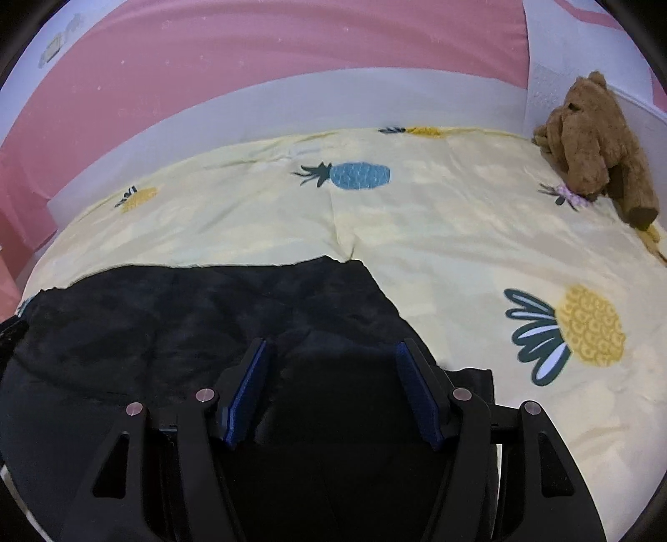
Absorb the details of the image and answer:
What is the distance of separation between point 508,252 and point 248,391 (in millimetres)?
290

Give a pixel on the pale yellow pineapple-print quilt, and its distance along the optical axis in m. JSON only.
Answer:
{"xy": [437, 234], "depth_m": 0.281}

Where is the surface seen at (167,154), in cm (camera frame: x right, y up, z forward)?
(-43.5, 32.9, 52.3)

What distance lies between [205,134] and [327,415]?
0.663 meters

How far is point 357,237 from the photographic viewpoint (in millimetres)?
292

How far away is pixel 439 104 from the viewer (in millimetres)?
506

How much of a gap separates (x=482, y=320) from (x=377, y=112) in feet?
1.820

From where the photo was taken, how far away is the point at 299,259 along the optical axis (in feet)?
0.886

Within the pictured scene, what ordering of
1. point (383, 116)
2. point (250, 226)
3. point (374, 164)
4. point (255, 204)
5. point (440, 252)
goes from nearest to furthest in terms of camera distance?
point (440, 252) < point (250, 226) < point (255, 204) < point (374, 164) < point (383, 116)

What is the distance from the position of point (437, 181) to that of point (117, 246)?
1.914 ft

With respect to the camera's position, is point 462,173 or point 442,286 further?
point 462,173

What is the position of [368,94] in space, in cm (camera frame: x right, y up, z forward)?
(8.9, 43.7, 49.2)

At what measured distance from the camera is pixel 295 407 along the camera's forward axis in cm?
10.6

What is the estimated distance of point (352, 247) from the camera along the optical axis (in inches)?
11.01

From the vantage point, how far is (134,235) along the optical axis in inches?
14.58

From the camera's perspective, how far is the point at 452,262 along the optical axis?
0.799 ft

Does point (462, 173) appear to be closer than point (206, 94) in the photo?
Yes

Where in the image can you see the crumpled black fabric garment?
(200, 317)

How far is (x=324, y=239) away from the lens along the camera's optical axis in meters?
0.293
